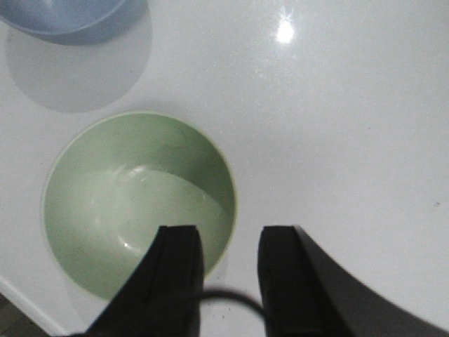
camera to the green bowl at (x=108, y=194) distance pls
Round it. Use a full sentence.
The distance from the camera to the green bowl at (x=108, y=194) is 27 cm.

